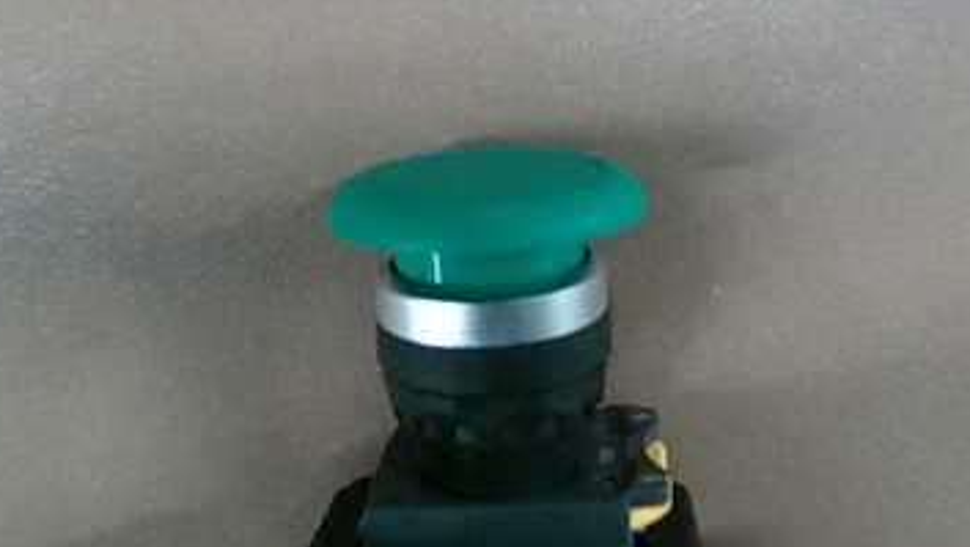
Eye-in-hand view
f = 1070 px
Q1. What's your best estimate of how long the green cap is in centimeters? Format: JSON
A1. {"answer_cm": 3.7}

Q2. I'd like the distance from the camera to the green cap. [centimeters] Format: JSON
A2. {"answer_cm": 12.5}

